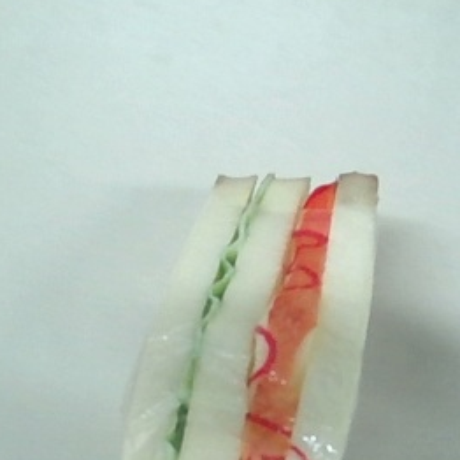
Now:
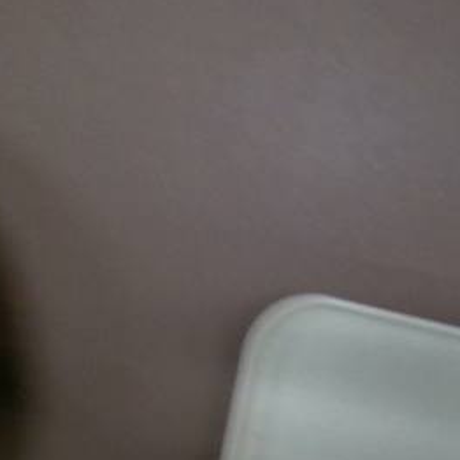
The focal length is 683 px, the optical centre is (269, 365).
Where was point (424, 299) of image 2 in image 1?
out of view
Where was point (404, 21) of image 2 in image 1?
out of view
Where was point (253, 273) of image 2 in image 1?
out of view
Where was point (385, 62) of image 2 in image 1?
out of view
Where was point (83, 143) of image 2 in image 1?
out of view
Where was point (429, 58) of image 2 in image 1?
out of view
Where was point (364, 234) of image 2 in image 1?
out of view
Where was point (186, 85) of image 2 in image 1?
out of view
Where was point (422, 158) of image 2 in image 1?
out of view
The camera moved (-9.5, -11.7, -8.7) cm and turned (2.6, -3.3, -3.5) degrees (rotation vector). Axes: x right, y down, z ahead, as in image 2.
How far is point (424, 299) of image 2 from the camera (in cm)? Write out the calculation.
Same point in image 1: out of view, so can't triangulate
Depth ≈ 31.3 cm
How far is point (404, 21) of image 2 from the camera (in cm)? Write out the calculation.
Same point in image 1: out of view, so can't triangulate
Depth ≈ 29.1 cm
